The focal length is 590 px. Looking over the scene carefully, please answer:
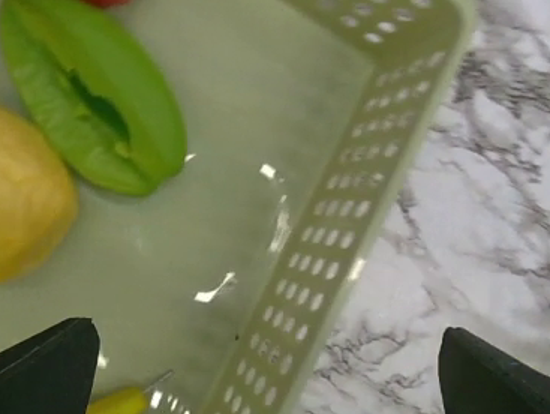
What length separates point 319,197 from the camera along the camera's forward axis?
308mm

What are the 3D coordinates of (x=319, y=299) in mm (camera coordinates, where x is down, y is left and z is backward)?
(40, -19, -251)

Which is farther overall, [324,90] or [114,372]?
[324,90]

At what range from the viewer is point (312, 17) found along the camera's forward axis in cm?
31.9

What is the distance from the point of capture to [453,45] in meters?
0.255

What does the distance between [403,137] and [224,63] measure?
10.7 cm

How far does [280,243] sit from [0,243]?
0.143 metres

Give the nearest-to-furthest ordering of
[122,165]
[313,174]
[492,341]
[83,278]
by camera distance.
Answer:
[122,165]
[83,278]
[313,174]
[492,341]

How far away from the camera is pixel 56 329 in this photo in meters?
0.135

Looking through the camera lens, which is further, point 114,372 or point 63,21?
point 114,372

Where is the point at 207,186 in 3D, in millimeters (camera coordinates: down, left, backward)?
(-10, 34, -305)

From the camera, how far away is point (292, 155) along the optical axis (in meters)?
0.319

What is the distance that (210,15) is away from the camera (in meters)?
0.307

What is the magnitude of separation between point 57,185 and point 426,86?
6.28 inches

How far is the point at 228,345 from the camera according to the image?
307mm

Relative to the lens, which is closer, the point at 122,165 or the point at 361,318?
the point at 122,165

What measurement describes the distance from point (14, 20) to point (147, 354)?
163 mm

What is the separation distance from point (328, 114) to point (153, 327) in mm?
147

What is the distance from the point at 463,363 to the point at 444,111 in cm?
24.8

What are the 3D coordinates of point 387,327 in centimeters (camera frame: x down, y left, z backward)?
(7.0, -6.5, -33.4)

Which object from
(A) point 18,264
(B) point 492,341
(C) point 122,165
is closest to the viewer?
(A) point 18,264

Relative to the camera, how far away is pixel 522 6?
362mm

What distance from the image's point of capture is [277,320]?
0.916 ft
